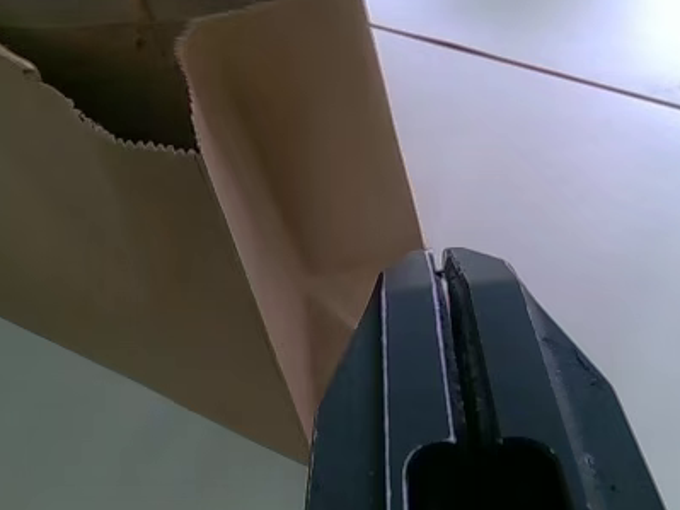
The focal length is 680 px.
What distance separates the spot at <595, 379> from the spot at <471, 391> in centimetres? 1.3 centimetres
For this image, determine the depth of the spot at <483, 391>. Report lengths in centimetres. 6.5 centimetres
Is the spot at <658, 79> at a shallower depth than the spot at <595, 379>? no
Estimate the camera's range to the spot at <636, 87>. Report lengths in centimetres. 33.0 centimetres
